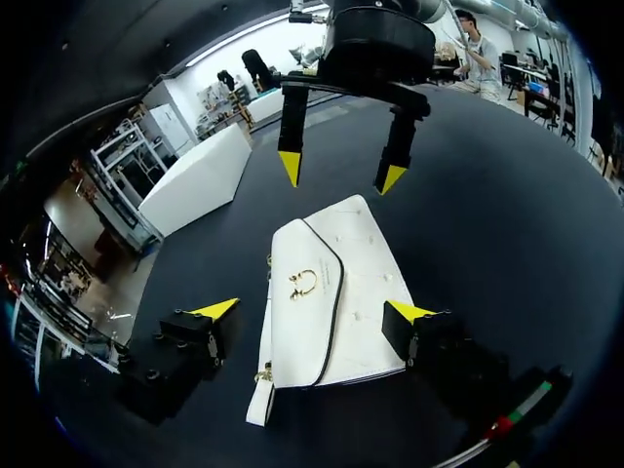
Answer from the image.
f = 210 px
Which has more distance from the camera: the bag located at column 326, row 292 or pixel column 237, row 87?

pixel column 237, row 87

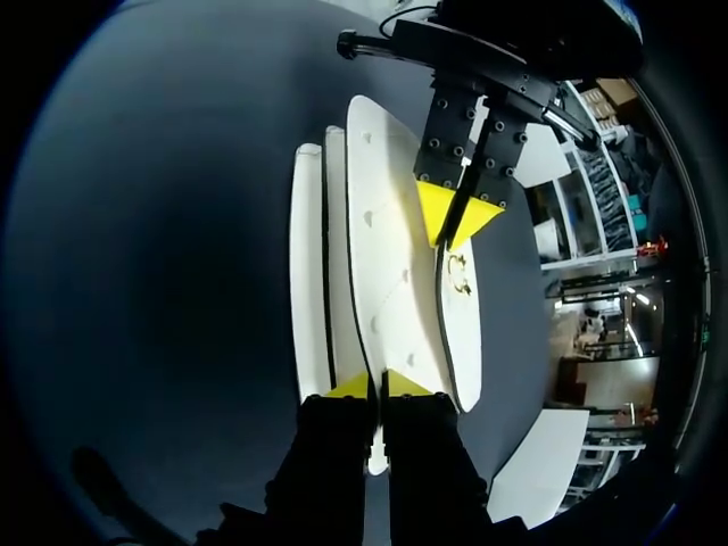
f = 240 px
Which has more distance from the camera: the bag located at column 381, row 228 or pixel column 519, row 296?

pixel column 519, row 296

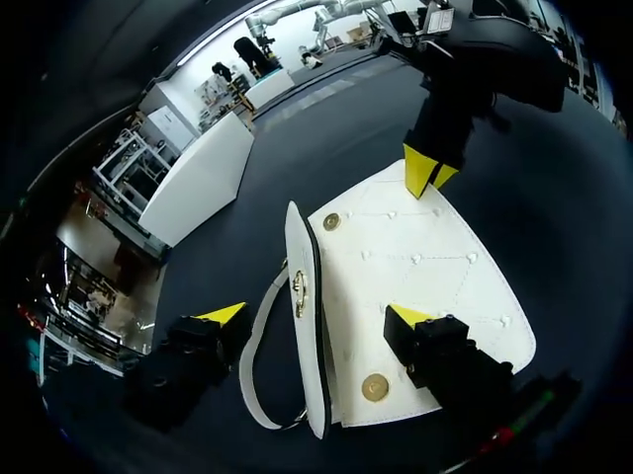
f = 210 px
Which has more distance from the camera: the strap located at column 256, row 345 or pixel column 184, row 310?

pixel column 184, row 310

